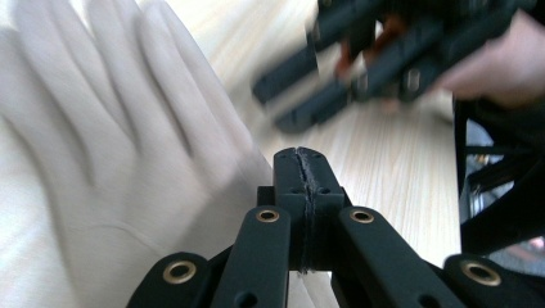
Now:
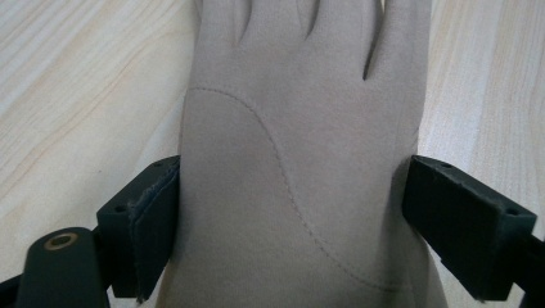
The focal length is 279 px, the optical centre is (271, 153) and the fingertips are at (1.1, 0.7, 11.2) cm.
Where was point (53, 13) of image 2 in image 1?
out of view
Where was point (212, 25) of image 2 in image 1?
[63, 174]
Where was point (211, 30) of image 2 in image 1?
[64, 179]
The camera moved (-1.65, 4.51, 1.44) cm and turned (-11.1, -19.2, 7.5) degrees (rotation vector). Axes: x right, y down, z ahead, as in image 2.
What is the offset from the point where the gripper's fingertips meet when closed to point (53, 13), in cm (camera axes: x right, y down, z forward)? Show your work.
Same point in image 1: out of view, so can't triangulate
Depth: about 13.5 cm
Right of the camera: about -10.7 cm
Down from the camera: about -6.9 cm
From the fingertips = (right, down, depth) - fingertips = (-10.7, -6.9, 13.5) - (1.1, 0.7, 11.2) = (-11.8, -7.6, 2.3) cm
Between the fingers? no
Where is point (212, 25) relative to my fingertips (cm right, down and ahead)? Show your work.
Same point in image 1: (63, 174)
Lens distortion: small
With the camera's turn undone = (63, 174) rotated by (11.1, 19.2, -7.5) degrees = (184, 138)
Disparity in y = 138 - 25 = 113 px
Pixels from centre = 138 - 153 = -15 px
Depth = (focal length * move down - pixels from centre * move ahead) / disparity = (279 * 4.51 - (-15) * 1.44) / 113 = (1258.29 - (-21.6)) / 113 = 1279.89 / 113 = 11.3 cm
Right of the camera = (x - centre x) * depth / focal length = (212 - 271) * 11.3 / 279 = -2.4 cm
Down from the camera = (y - centre y) * depth / focal length = (25 - 153) * 11.3 / 279 = -5.2 cm
From the fingertips = (right, down, depth) - fingertips = (-2.4, -5.2, 11.3) - (1.1, 0.7, 11.2) = (-3.5, -5.9, 0.1) cm
Between the fingers? no
